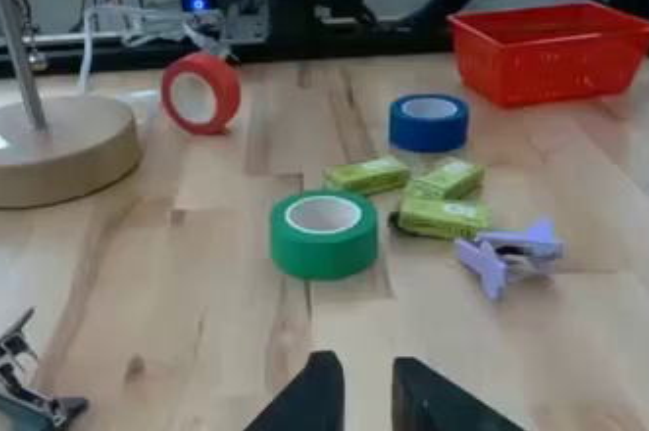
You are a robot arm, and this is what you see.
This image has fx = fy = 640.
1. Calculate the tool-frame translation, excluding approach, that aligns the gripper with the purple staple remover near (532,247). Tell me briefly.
Shift 12.3 centimeters right and 6.1 centimeters down.
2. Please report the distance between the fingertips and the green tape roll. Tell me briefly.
It measures 31.1 centimeters.
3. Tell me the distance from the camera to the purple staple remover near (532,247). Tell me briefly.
It's about 38.1 centimeters away.
